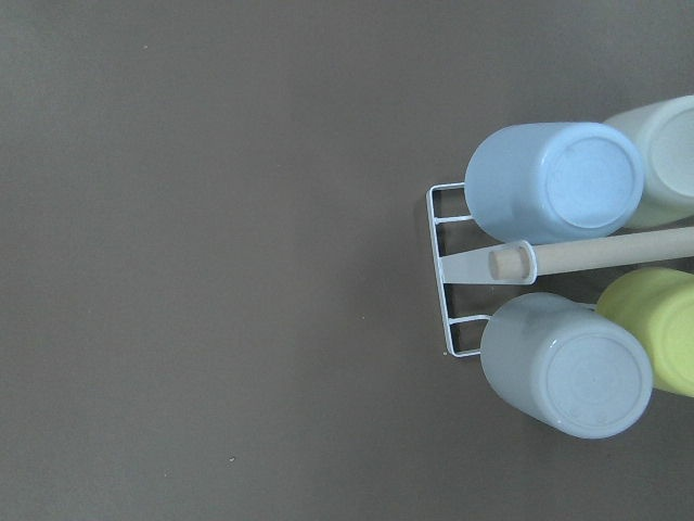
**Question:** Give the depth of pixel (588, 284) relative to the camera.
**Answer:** 0.400 m

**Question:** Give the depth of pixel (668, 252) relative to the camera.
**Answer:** 0.227 m

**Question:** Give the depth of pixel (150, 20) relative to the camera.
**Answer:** 0.396 m

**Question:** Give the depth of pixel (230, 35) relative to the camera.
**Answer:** 0.398 m

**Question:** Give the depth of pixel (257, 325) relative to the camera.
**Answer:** 0.388 m

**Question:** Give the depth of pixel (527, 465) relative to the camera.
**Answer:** 0.391 m

